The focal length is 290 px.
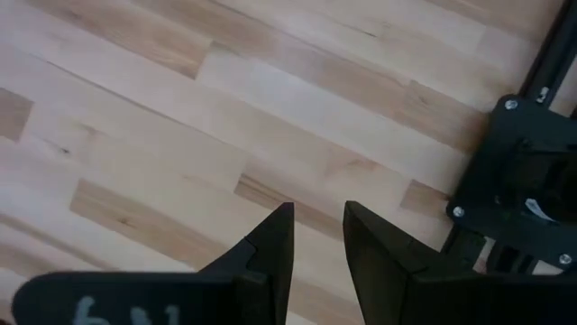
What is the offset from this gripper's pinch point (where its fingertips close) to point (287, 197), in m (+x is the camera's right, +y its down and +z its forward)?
(-0.015, 0.015, 0.188)

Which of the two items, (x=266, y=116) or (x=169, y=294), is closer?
(x=169, y=294)

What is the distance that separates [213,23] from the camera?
29.2 centimetres

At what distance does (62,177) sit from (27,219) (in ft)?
0.199

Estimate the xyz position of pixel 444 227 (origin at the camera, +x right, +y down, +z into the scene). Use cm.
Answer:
(15.4, 6.4, 29.2)

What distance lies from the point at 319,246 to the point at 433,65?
0.698 ft

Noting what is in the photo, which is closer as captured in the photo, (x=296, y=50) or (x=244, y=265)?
(x=244, y=265)

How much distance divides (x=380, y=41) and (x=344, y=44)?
36 mm

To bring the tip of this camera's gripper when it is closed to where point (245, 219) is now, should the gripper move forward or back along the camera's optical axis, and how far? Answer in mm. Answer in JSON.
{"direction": "forward", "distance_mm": 190}

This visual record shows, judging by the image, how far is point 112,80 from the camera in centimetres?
29.9

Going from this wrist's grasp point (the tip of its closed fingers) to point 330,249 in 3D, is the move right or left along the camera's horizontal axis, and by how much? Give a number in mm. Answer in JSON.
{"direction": "right", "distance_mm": 29}

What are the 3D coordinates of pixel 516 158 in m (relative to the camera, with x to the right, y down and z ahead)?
(0.194, -0.005, 0.250)

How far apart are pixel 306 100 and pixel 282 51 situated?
0.054 m

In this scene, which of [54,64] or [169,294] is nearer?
[169,294]

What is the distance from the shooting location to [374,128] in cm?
29.0

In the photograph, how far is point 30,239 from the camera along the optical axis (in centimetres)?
30.8

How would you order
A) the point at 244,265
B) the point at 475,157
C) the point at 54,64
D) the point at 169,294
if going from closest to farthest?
the point at 169,294 → the point at 244,265 → the point at 475,157 → the point at 54,64

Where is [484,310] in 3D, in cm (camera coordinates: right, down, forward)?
(2.5, 1.9, 3.8)

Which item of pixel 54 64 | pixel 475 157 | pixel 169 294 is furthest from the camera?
pixel 54 64

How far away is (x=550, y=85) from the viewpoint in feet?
0.871

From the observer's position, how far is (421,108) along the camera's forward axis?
0.287 meters

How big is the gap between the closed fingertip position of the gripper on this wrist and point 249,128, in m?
0.201

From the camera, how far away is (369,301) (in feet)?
0.262

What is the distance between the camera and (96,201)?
0.304 m

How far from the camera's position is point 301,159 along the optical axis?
0.294 m

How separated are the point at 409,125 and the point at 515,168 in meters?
0.094

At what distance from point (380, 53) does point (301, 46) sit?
0.255ft
